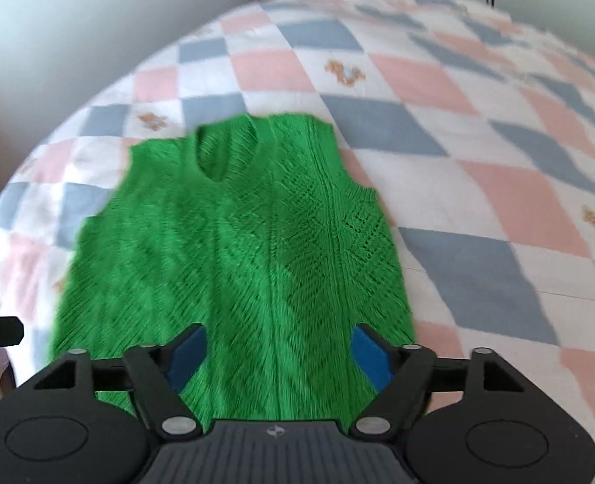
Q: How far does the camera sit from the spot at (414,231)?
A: 35 cm
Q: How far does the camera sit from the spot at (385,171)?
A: 40 cm
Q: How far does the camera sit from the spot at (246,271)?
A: 32 cm
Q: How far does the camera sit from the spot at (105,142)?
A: 51 cm
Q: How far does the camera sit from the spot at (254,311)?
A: 30 cm
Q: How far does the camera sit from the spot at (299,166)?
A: 42 cm
